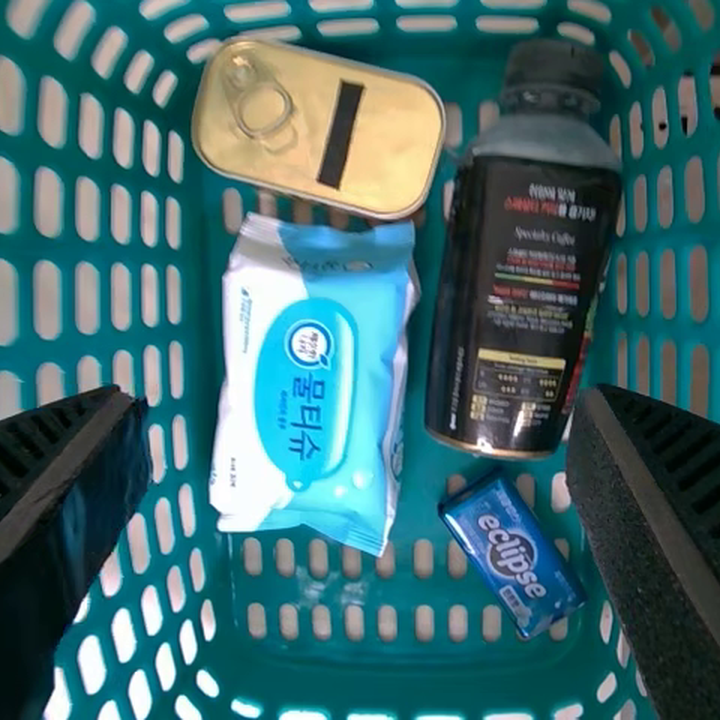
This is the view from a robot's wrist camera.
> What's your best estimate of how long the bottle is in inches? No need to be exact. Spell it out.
Seven inches
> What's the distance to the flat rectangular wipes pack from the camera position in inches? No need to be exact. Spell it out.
Ten inches
